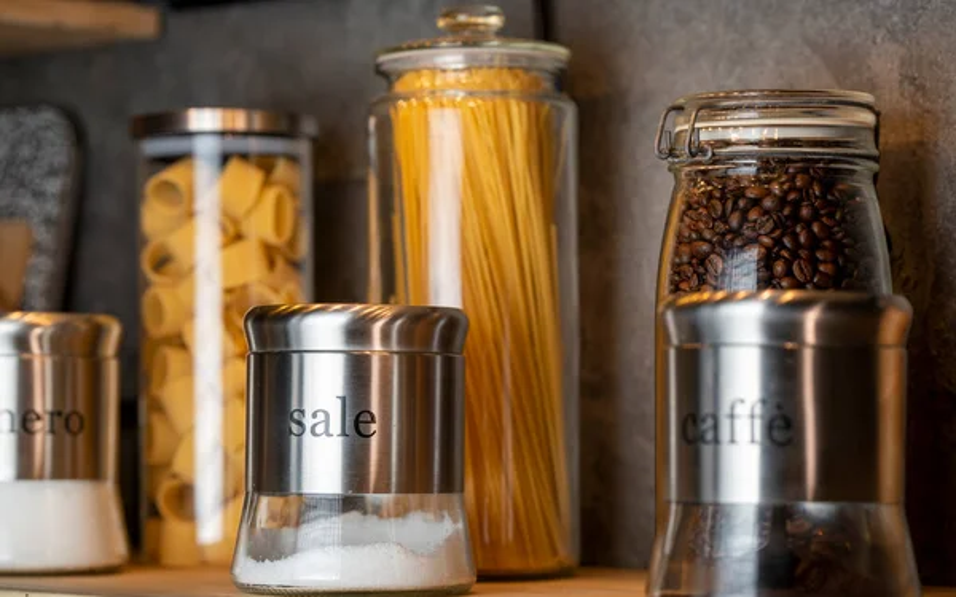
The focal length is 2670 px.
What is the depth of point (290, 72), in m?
1.563
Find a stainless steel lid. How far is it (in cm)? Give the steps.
Location: (786, 397)
Opposite edges: (658, 406), (904, 390)
Apparent size = √((904 − 658)² + (406 − 390)²) = 247 px
Physical size ≈ 10.1 cm
Distance from the camera = focal length × physical size ÷ apparent size = 2670 × 10.1 ÷ 247 = 109.2 cm
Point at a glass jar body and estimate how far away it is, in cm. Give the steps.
Location: (504, 279)
Opposite edges: (456, 74), (542, 570)
Apparent size = √((542 − 456)² + (570 − 74)²) = 503 px
Physical size ≈ 25.2 cm
Distance from the camera = focal length × physical size ÷ apparent size = 2670 × 25.2 ÷ 503 = 133.8 cm
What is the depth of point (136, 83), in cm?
163.9
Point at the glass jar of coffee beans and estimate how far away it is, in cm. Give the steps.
Location: (773, 193)
Opposite edges: (674, 188), (875, 199)
Apparent size = √((875 − 674)² + (199 − 188)²) = 201 px
Physical size ≈ 9.1 cm
Distance from the camera = focal length × physical size ÷ apparent size = 2670 × 9.1 ÷ 201 = 120.9 cm
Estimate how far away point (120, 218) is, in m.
1.642
